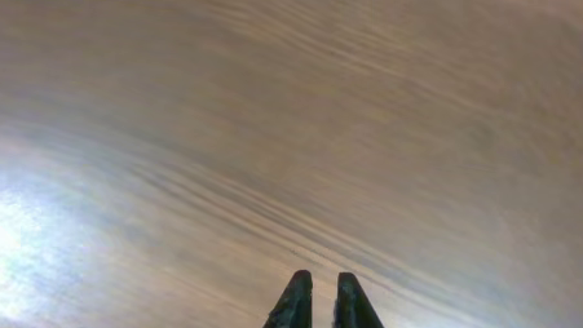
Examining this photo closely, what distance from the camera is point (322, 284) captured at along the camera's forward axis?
1.249ft

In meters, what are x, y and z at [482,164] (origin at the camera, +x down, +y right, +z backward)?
(0.001, 0.166, -0.350)

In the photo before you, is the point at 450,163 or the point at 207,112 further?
the point at 207,112

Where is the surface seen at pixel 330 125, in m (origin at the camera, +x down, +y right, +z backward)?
(-0.034, 0.035, -0.372)

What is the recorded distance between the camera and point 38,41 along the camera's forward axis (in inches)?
16.52

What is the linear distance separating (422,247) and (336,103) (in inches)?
5.79

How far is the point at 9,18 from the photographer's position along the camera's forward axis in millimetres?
424

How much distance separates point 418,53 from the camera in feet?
1.163

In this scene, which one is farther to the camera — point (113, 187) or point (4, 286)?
point (4, 286)

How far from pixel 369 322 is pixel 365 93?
313 millimetres

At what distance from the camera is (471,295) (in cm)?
35.7

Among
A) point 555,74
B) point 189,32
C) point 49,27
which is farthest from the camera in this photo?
point 49,27

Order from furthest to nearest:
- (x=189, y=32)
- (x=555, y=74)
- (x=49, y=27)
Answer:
(x=49, y=27), (x=189, y=32), (x=555, y=74)

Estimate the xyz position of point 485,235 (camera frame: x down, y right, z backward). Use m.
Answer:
(0.062, 0.168, -0.352)

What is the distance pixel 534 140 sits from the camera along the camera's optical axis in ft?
1.117

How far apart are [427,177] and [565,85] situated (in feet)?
0.461

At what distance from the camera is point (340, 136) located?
0.371 m

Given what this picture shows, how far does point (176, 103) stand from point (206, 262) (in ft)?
0.491

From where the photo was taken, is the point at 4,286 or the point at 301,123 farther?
the point at 4,286

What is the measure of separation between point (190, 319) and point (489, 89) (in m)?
0.341

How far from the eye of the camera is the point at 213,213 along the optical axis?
0.396 meters

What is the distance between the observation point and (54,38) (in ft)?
1.366

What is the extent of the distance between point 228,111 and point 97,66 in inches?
5.33
